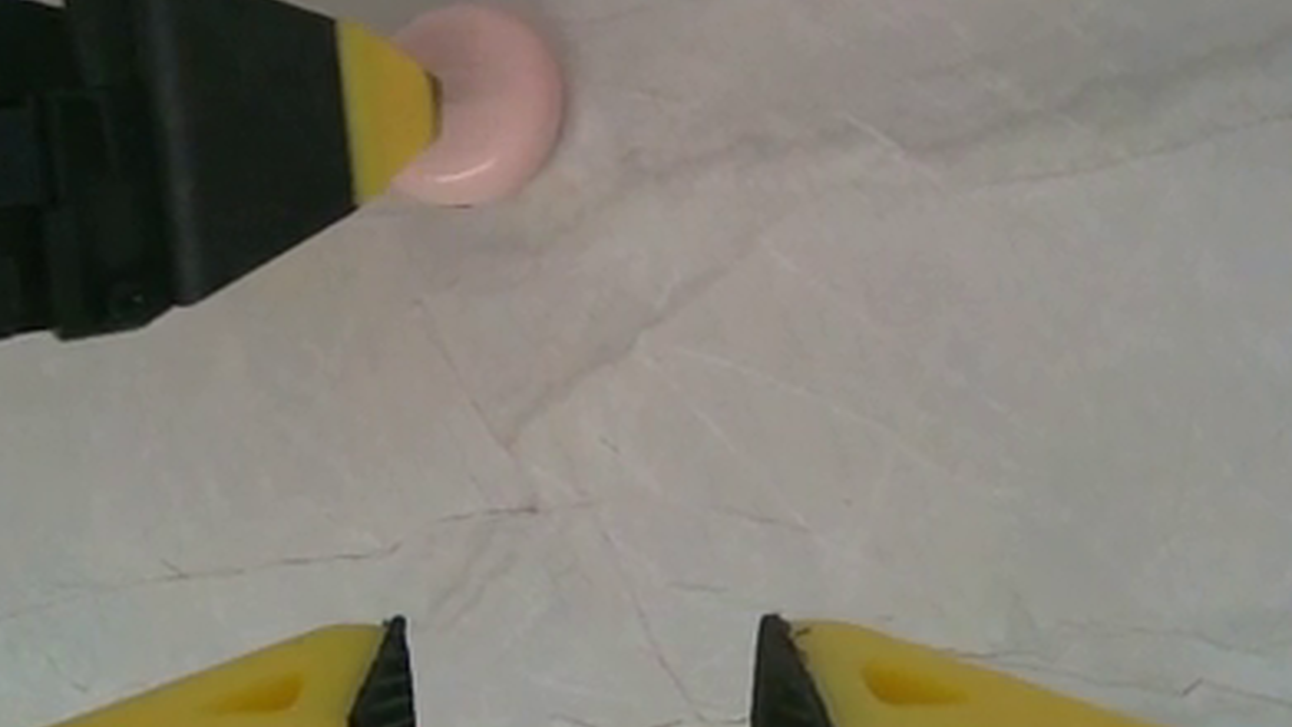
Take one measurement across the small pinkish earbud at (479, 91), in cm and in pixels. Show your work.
True size: about 4.9 cm
Endpoints: (479, 8), (479, 203)
Size in pixels = 203 - 8 = 195 px
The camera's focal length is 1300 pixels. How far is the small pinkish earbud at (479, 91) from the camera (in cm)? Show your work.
Distance = focal length * true size / size in pixels = 1300 * 4.9 / 195 = 32.7 cm
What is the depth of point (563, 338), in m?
0.304
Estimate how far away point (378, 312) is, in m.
0.322
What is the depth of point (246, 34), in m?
0.252
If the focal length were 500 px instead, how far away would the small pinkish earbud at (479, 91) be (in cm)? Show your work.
Distance = focal length * true size / size in pixels = 500 * 4.9 / 195 = 12.6 cm
